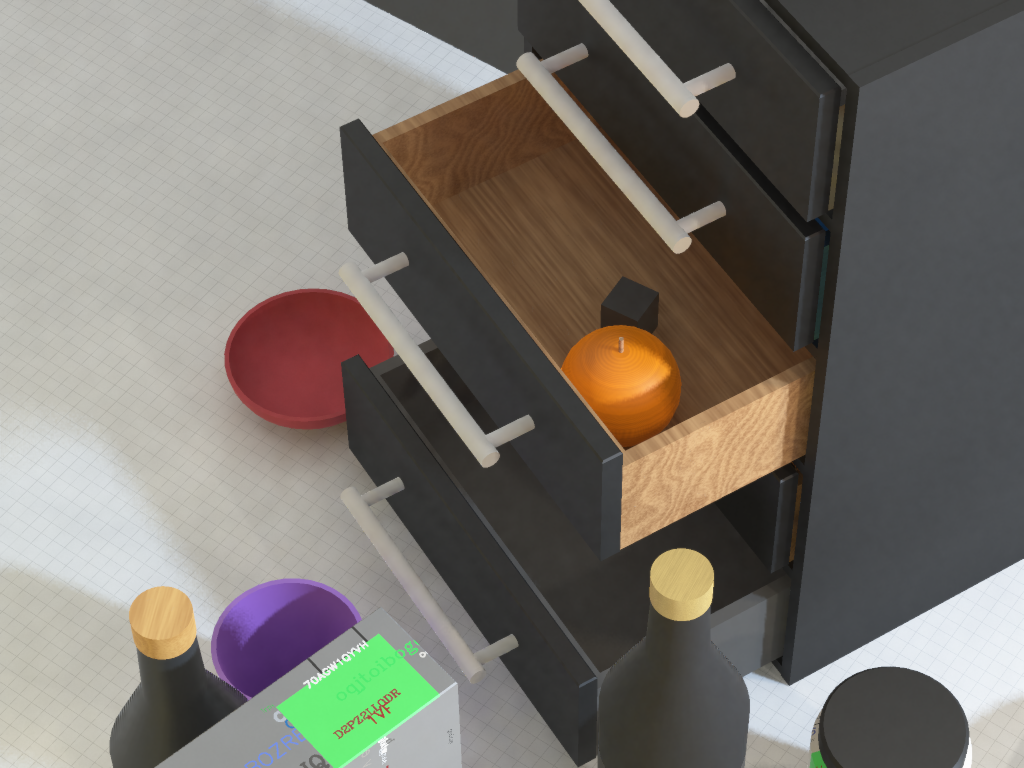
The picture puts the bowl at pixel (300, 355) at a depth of 6 ft.
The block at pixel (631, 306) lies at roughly 5 ft from the camera.
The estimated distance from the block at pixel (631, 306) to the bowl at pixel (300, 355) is 1 ft.
